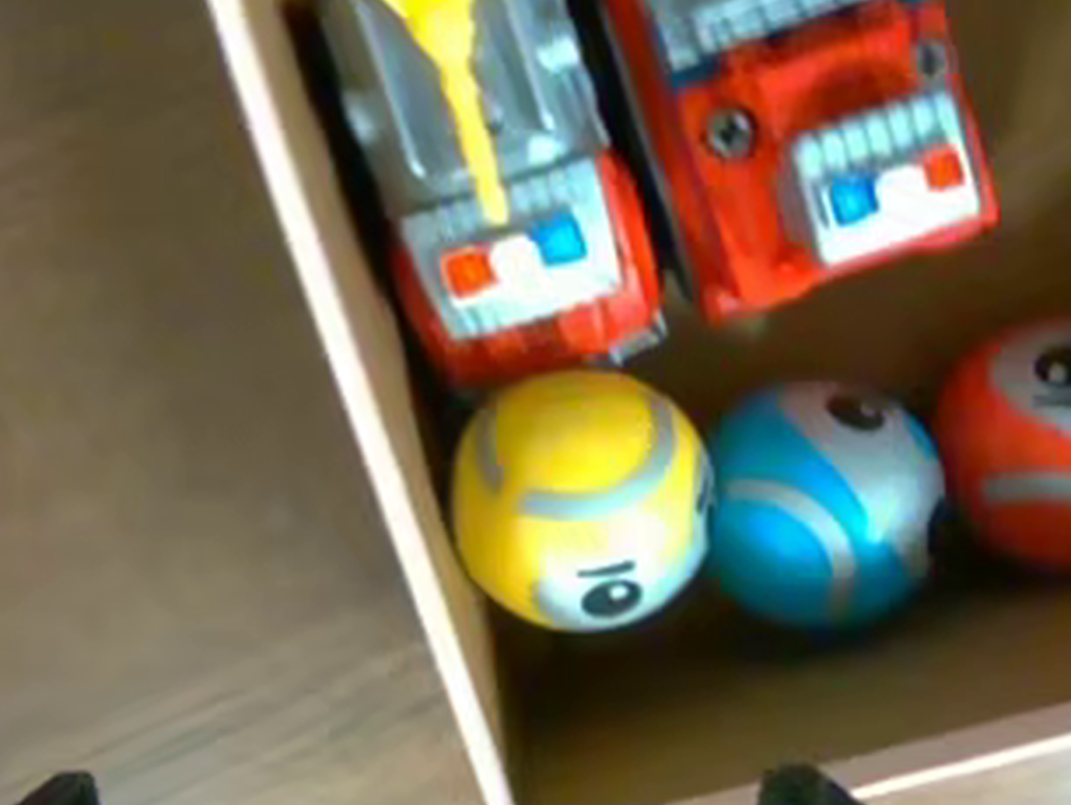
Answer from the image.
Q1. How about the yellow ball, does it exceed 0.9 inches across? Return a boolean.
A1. True

